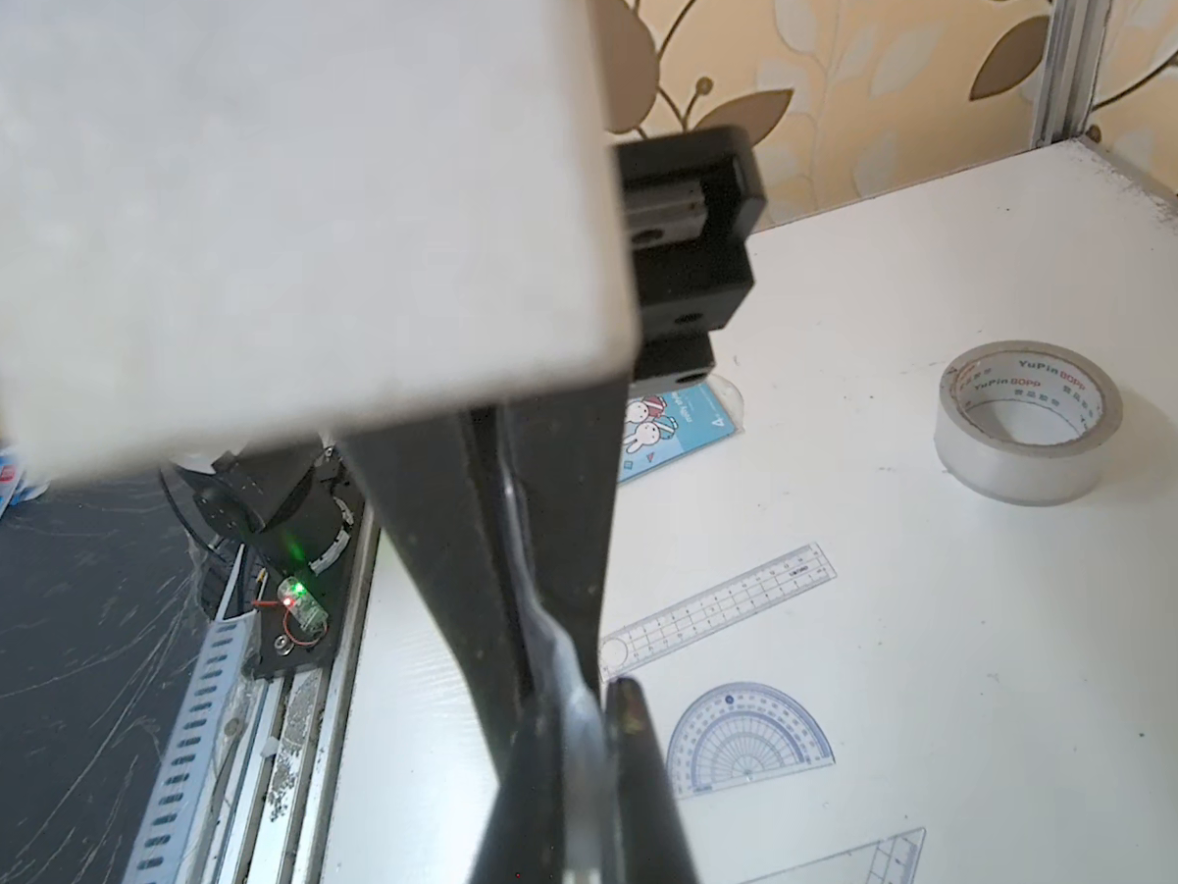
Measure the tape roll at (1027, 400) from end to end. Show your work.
Physical size: about 10.1 cm
Edge pixels: (1020, 503), (1036, 343)
Size in the image = sqrt((1036 - 1020)^2 + (503 - 343)^2) = 161 px
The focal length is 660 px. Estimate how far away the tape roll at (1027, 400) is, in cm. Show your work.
Distance = focal length * physical size / size in the image = 660 * 10.1 / 161 = 41.4 cm
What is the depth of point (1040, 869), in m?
0.291
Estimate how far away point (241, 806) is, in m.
0.417
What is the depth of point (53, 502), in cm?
69.4
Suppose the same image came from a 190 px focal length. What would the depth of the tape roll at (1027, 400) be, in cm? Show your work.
Distance = focal length * physical size / size in the image = 190 * 10.1 / 161 = 11.9 cm
